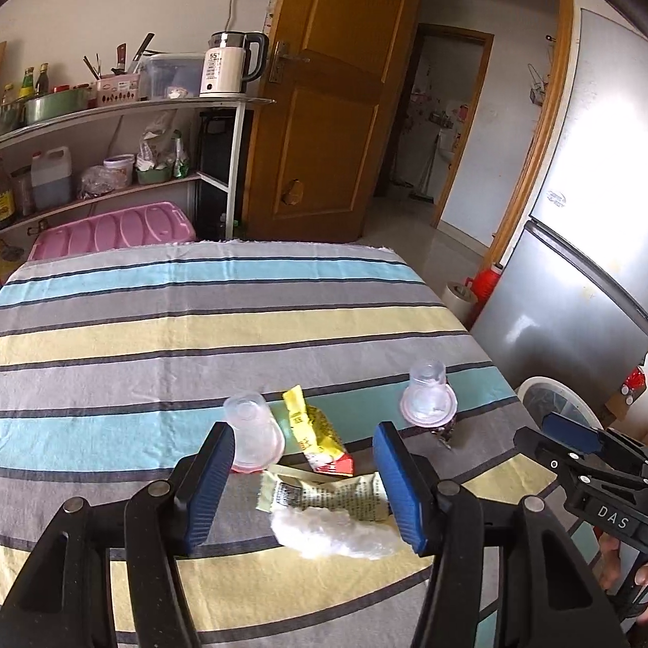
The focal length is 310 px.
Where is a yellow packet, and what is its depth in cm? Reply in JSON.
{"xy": [319, 441], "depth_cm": 17.7}
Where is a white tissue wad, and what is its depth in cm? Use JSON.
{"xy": [313, 531], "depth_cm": 13.5}
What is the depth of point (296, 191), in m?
1.231
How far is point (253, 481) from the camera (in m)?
0.176
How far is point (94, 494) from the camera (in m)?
0.142
